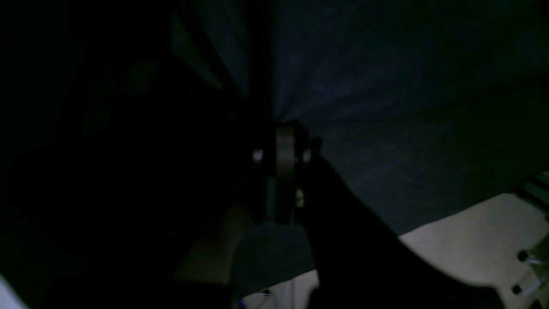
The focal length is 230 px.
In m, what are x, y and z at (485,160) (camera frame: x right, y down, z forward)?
(0.160, 0.003, 0.179)

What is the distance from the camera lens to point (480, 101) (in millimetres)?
160

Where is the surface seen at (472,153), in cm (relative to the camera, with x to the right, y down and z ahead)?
(14.6, -0.2, 17.5)

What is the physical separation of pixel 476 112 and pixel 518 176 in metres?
0.077

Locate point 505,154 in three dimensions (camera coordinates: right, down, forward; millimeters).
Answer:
(176, -2, 178)

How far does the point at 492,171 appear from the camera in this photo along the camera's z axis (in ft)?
0.601

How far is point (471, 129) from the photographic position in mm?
168

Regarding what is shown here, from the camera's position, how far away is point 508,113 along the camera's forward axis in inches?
6.51

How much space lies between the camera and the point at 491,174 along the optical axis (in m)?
0.184

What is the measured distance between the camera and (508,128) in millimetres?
170

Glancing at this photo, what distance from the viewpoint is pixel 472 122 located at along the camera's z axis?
0.166 metres

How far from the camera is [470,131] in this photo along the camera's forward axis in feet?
0.552

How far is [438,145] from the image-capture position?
0.560 ft
